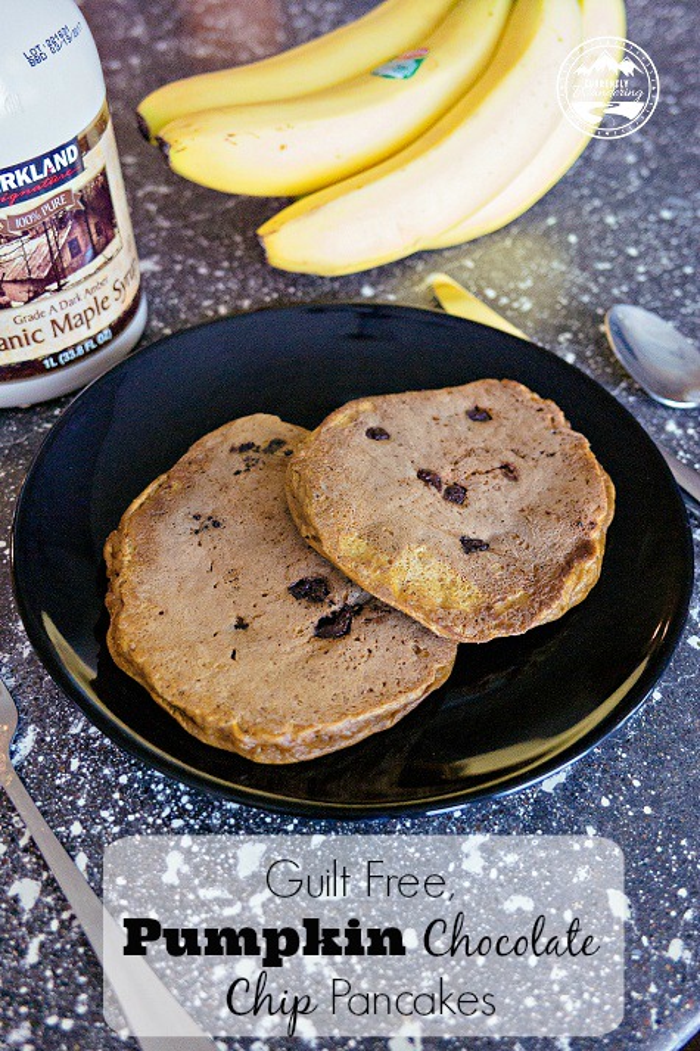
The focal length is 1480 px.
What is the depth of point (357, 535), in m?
0.51
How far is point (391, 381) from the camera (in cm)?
60.6
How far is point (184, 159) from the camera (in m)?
0.63
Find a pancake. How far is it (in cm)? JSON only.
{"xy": [255, 610], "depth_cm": 50.6}
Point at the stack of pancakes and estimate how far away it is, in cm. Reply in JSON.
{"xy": [348, 562], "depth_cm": 50.5}
